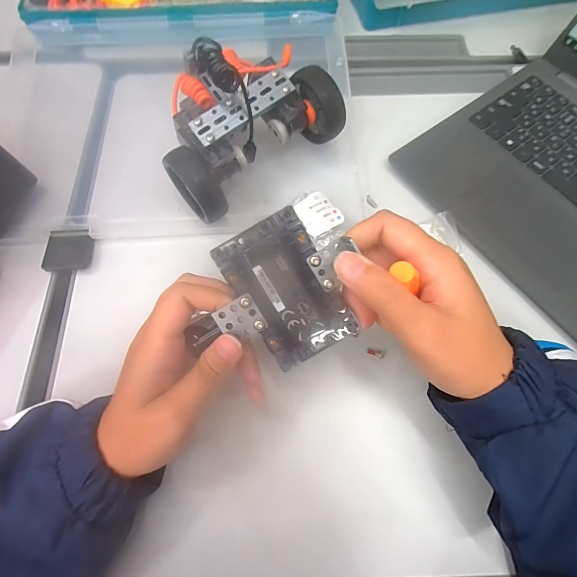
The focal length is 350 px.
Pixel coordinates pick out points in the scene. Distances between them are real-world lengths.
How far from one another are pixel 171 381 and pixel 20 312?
0.193 meters

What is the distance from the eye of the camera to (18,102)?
37.1 cm

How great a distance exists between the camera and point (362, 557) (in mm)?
244

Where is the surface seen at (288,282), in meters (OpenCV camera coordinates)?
(0.000, -0.003, 0.210)

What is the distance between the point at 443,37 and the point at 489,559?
1.744 ft

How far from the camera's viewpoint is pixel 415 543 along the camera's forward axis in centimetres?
24.5

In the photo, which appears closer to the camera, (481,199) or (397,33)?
(481,199)

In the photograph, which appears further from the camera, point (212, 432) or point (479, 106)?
point (479, 106)

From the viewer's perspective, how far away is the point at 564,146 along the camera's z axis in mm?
350

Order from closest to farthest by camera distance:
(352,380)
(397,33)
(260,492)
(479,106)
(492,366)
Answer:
(492,366) < (260,492) < (352,380) < (479,106) < (397,33)

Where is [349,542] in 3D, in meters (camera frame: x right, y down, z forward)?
(0.043, 0.180, 0.248)

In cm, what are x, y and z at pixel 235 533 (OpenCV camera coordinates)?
(-3.7, 17.1, 24.5)

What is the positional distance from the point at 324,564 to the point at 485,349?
18.6cm

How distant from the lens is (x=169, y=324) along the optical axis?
197 mm

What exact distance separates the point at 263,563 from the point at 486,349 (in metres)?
0.204

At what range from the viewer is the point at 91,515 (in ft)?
0.631

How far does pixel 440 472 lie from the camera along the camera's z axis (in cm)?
25.8

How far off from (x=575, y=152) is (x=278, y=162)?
29.5 centimetres

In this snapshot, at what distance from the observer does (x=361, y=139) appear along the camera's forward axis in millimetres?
364

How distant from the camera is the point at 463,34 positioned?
0.426 m

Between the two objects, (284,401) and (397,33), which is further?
(397,33)

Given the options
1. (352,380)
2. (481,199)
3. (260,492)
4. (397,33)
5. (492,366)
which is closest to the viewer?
(492,366)

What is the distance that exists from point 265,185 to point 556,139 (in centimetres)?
29.7
